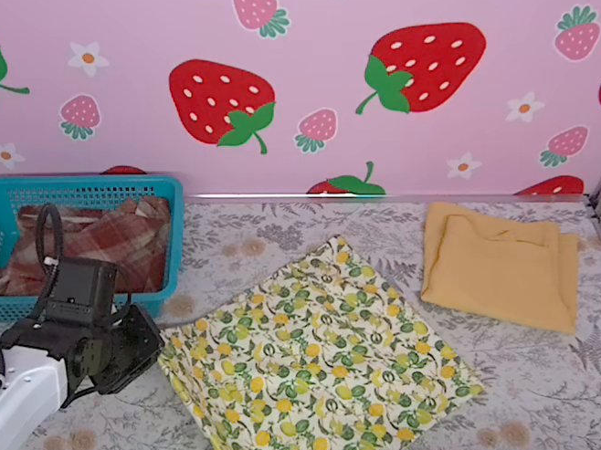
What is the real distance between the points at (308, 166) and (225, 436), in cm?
53.6
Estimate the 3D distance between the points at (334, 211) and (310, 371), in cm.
35.6
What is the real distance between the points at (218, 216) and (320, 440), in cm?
46.6
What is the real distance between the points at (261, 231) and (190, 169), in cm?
17.4
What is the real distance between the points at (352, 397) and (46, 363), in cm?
51.6
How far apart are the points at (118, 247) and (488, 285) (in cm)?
61.9
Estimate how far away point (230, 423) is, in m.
0.932
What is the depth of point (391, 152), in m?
1.195
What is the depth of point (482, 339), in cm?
105.1
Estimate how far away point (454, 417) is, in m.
0.963
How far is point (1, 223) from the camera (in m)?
1.155
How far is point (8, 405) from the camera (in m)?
0.541
